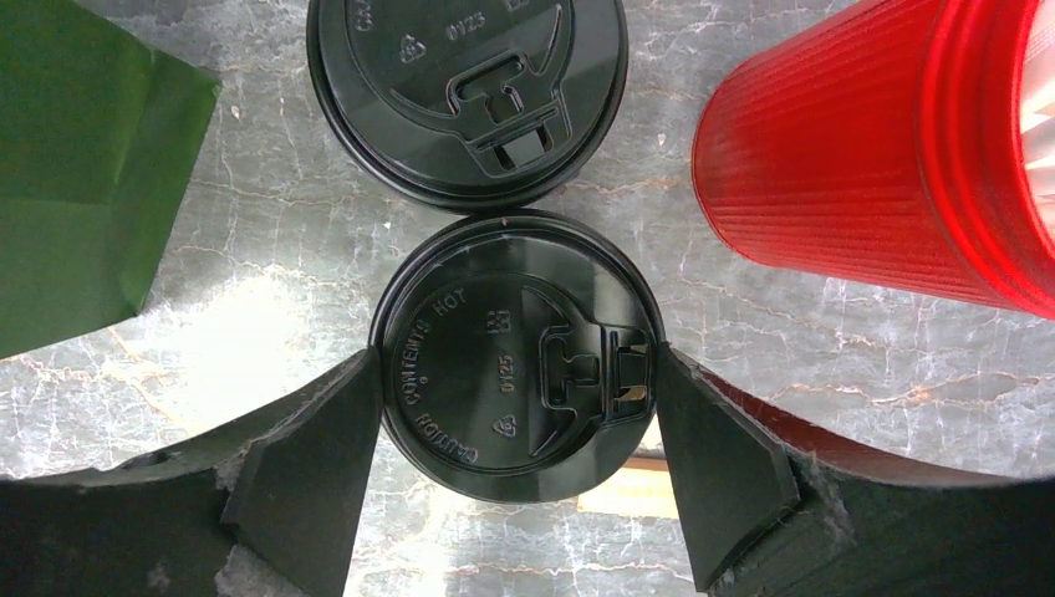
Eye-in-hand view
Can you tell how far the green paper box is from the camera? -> The green paper box sits about 16.8 centimeters away.
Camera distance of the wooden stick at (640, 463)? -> About 26.8 centimeters from the camera.
